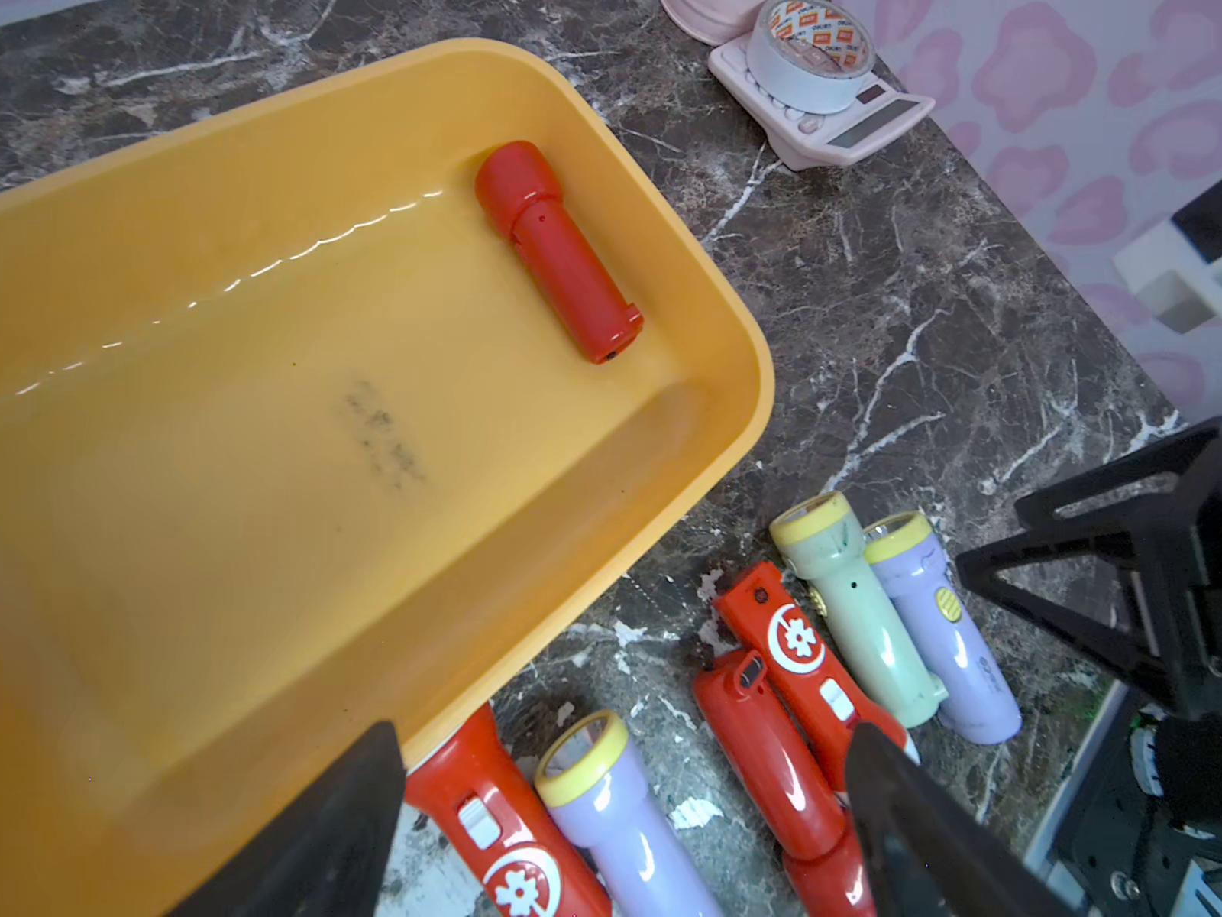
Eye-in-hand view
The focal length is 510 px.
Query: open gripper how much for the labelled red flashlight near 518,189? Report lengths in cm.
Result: 3.6 cm
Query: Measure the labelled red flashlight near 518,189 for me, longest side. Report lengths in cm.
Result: 12.8 cm
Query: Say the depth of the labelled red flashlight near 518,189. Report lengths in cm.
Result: 28.8 cm
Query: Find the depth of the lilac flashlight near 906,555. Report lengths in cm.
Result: 28.1 cm
